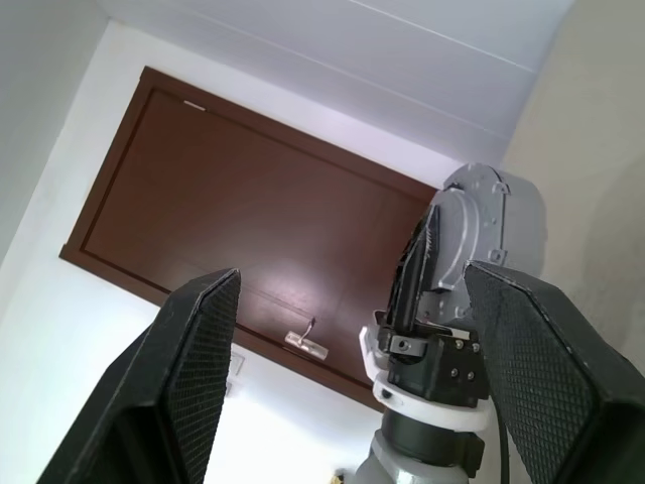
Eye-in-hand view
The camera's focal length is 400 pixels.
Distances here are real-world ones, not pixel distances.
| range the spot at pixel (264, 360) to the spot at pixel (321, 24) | 96.1 cm |
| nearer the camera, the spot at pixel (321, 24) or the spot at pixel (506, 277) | The spot at pixel (506, 277) |
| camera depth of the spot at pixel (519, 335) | 7.7 cm |
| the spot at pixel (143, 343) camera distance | 6.7 cm |
